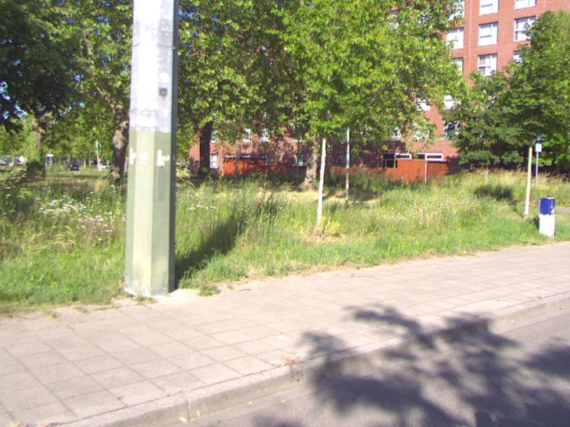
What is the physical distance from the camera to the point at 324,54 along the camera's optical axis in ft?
36.0

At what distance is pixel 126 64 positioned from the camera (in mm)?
18966

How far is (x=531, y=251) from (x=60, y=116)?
1094 centimetres

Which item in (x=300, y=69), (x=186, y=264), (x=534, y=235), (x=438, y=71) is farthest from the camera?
(x=438, y=71)

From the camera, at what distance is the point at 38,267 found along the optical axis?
668cm

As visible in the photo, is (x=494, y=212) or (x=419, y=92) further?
(x=419, y=92)

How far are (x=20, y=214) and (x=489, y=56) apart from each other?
57577 mm

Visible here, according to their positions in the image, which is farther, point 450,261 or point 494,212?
point 494,212

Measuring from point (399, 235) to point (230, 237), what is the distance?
3.16m

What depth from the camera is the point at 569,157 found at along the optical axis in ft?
145

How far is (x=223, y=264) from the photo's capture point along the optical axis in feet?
23.9

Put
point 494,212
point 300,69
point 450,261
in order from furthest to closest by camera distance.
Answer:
point 494,212 → point 300,69 → point 450,261

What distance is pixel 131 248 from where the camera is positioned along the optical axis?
6.34 m

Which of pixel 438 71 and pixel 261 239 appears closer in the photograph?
pixel 261 239

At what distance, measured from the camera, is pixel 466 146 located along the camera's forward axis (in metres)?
46.6

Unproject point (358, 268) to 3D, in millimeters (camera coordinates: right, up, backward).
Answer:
(1034, -736, -8254)

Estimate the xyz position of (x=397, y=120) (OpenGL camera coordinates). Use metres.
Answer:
(4.50, 3.62, -23.16)

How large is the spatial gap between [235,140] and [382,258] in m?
59.6

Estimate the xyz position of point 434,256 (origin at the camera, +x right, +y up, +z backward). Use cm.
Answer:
(243, -67, -961)

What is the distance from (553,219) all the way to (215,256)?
1159 cm

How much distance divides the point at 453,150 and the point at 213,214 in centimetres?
4938

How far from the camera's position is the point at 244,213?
10138mm

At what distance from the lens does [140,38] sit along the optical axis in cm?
607
